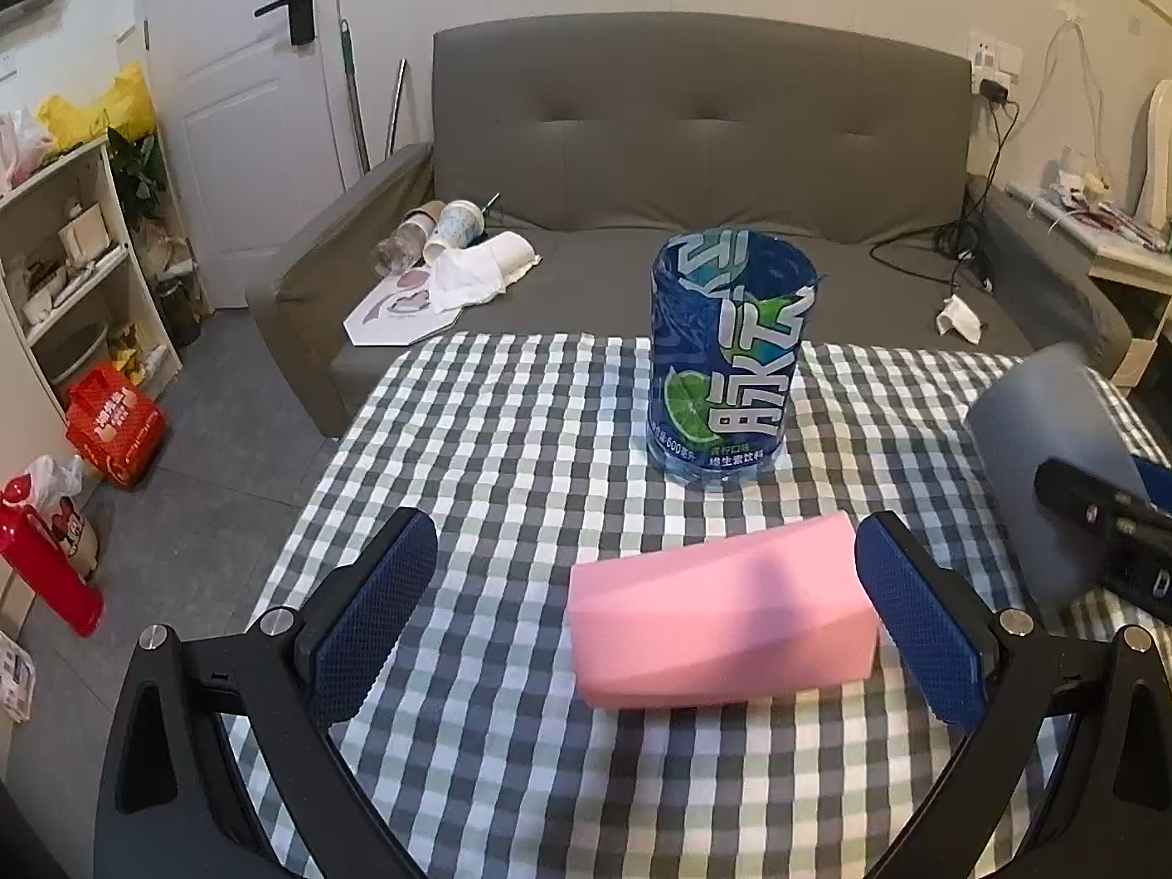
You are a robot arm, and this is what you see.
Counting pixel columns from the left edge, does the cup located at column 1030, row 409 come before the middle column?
No.
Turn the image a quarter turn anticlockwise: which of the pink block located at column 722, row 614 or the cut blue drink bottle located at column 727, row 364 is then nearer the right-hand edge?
The pink block.
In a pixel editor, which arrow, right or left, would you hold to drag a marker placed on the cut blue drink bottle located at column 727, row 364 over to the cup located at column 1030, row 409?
Right.
